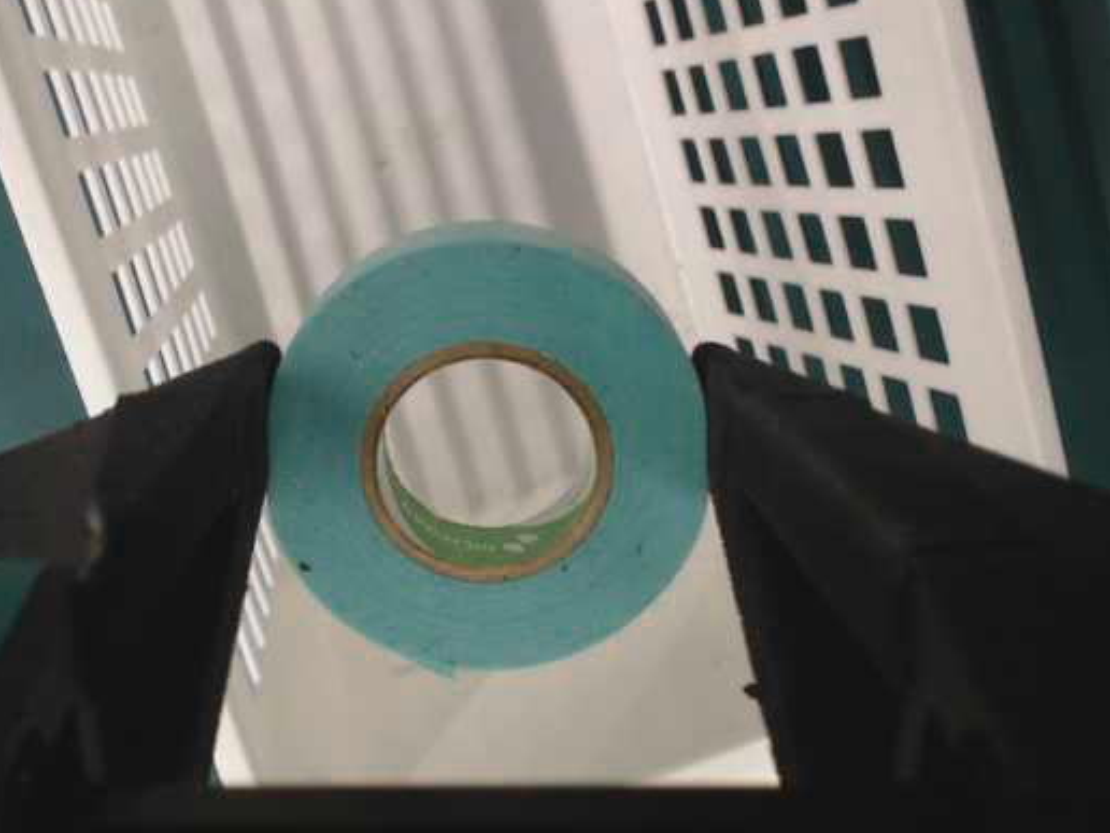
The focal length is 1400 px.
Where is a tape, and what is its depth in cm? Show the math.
Position in the image: (452, 595)
Opposite edges: (480, 222), (495, 667)
Size in the image = √((495 − 480)² + (667 − 222)²) = 445 px
Physical size ≈ 5.3 cm
Depth = focal length × physical size / size in the image = 1400 × 5.3 / 445 = 16.7 cm
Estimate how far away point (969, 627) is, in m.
0.09
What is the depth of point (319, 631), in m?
0.28
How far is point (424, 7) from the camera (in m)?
0.32
